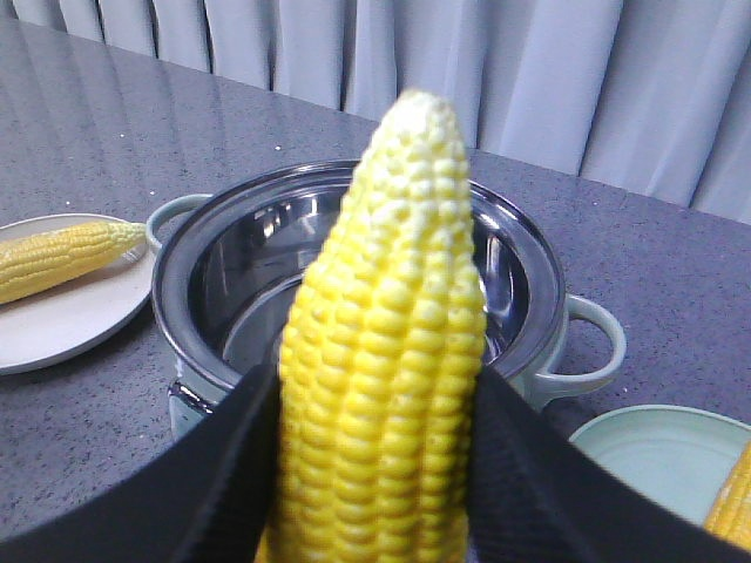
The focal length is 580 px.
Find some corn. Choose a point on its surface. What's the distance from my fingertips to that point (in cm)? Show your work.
Where the fingertips would meet: at (376, 406), depth ≈ 12.0 cm
Corn: at (40, 260), depth ≈ 47.6 cm
Forward = object depth - fingertip depth = 47.6 - 12.0 = 35.6 cm
Right of the fingertips ≈ -27.4 cm
Down from the fingertips ≈ -3.1 cm
Total distance = √(forward² + right² + down²) = √(35.6² + (-27.4)² + (-3.1)²) = 45.0 cm
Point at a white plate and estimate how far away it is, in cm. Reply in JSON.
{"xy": [53, 325], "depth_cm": 46.8}
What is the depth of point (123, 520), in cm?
6.4
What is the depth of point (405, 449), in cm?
10.1
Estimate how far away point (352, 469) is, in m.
0.10
